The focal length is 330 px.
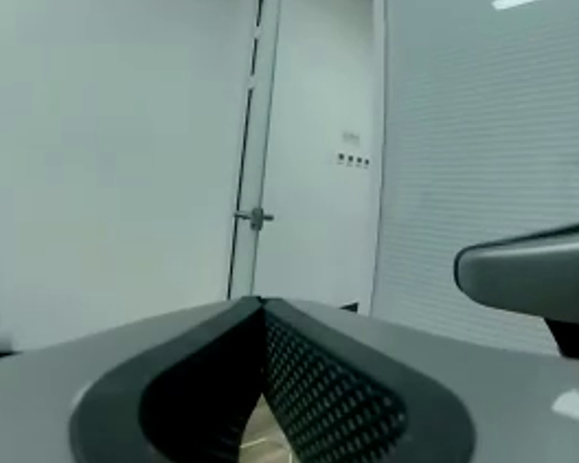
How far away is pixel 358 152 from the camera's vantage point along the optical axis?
1.276 meters

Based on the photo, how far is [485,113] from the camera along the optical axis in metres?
0.835

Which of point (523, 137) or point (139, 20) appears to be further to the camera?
point (139, 20)

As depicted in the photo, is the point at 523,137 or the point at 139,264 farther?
the point at 139,264

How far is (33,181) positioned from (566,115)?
1.939 meters

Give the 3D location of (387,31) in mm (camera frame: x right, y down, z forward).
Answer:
(367, -695, 1021)

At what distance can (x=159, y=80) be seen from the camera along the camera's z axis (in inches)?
60.14

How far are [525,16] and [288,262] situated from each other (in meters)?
1.307

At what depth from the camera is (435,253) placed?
3.233 ft

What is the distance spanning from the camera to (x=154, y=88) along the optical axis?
4.997 feet

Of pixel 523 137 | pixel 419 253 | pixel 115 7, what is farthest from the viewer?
pixel 115 7

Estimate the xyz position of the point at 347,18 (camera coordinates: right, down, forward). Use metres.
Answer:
(0.277, -0.921, 1.251)

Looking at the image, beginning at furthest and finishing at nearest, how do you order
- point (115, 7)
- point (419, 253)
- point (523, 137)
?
1. point (115, 7)
2. point (419, 253)
3. point (523, 137)

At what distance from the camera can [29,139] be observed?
1183 millimetres

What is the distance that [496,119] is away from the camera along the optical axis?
0.816 m

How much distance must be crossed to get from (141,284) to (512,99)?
1764mm

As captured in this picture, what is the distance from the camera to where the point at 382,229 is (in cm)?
111.0

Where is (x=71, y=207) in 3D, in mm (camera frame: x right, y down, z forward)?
(-1015, -72, 1370)

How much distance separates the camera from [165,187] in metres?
1.666

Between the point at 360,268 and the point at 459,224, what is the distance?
366mm

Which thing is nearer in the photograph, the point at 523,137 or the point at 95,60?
the point at 523,137

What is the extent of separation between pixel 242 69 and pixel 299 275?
1.179 m

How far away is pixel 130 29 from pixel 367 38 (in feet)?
3.917
